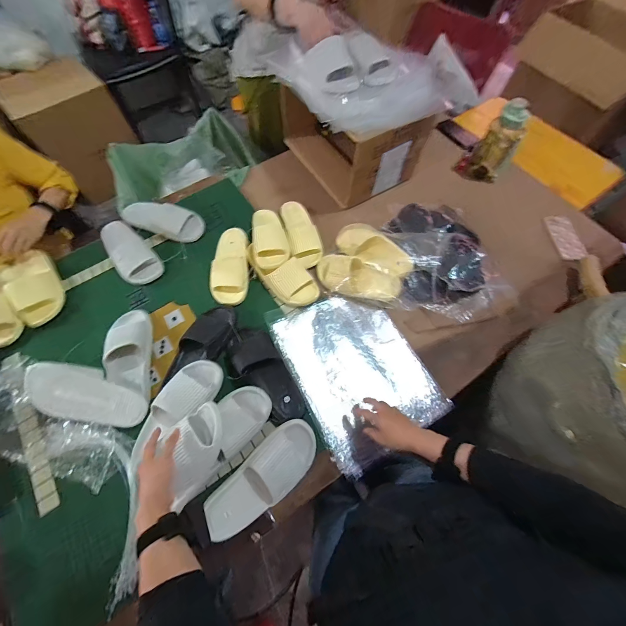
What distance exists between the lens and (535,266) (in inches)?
34.58

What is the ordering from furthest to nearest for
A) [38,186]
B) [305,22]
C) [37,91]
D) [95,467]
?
[37,91]
[38,186]
[305,22]
[95,467]

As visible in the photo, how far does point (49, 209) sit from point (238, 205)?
514 mm

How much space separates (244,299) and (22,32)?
5.716 feet

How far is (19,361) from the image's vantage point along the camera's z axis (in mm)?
665

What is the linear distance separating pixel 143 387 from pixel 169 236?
44.2 cm

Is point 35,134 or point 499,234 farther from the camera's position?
point 35,134

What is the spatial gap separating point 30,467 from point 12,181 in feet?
2.47

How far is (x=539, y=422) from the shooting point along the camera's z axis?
1.855 feet

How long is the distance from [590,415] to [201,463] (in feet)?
2.20

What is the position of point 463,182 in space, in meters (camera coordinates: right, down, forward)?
(0.524, -0.454, 0.968)

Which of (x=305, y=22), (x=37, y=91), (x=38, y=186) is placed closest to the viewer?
(x=305, y=22)

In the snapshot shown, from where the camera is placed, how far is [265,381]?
646 millimetres

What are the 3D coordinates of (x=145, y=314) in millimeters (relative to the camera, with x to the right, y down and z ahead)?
(-436, 4, 724)

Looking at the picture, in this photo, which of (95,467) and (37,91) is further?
(37,91)

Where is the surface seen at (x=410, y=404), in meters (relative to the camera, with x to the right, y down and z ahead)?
(0.233, 0.219, 0.662)

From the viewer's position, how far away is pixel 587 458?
0.49 m

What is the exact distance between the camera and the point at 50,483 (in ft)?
1.90

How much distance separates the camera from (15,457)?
1.941 ft

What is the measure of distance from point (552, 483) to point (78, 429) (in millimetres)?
847

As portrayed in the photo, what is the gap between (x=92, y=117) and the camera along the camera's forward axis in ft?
4.80

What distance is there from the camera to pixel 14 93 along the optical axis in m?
1.24

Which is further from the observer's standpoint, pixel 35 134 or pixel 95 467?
pixel 35 134
